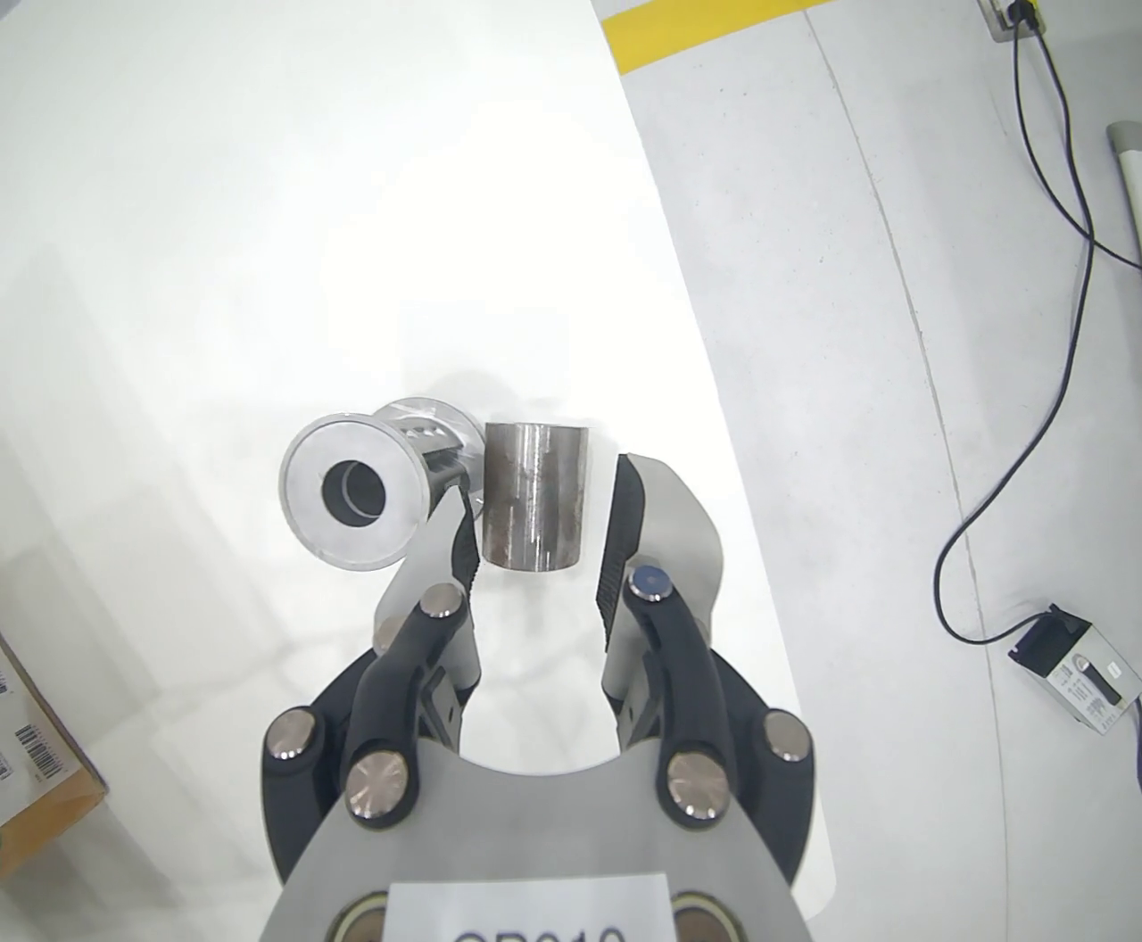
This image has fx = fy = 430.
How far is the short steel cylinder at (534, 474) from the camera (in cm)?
14.5
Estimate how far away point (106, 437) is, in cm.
19.4
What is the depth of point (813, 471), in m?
0.660
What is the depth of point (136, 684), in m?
0.219
